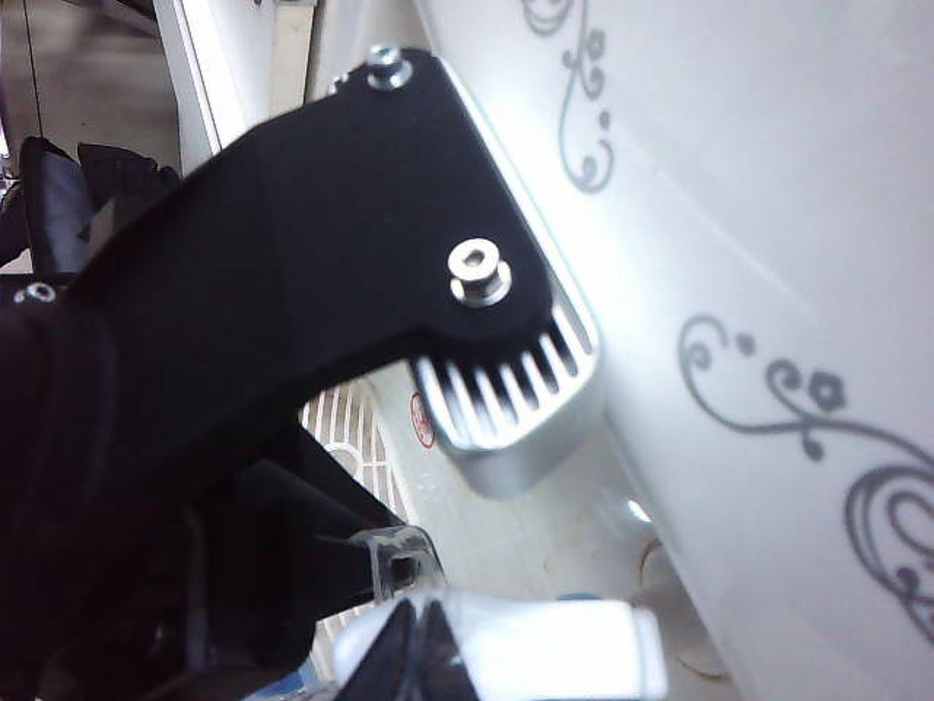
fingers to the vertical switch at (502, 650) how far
1.6 cm.
